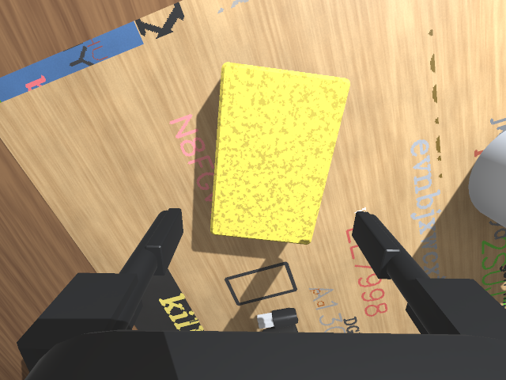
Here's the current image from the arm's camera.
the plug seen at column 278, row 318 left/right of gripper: right
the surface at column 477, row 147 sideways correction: 16cm to the right
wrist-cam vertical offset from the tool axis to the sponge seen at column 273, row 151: 3cm up
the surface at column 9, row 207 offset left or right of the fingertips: 21cm to the left
